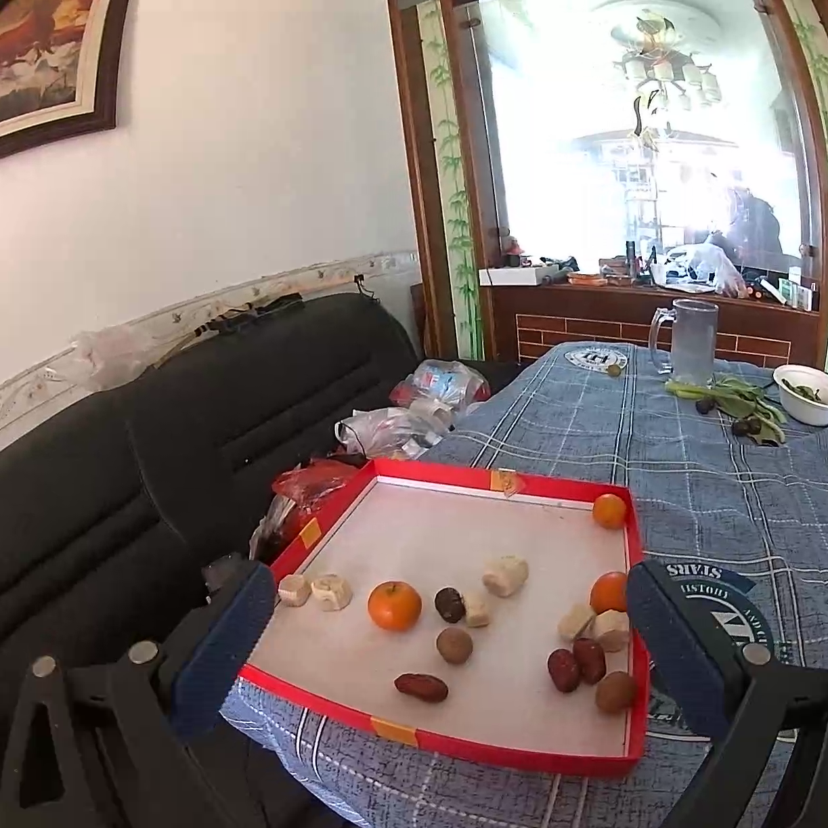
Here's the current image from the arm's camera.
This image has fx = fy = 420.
- What width must the gripper clear to close on the orange fruit near 394,606?
a. 16 millimeters b. 8 millimeters c. 34 millimeters
- c
- Report the depth value at the orange fruit near 394,606.
a. 460 millimeters b. 247 millimeters
- b
- Need depth of the red-rimmed tray from the camera.
a. 77 millimeters b. 168 millimeters c. 806 millimeters d. 368 millimeters
- d
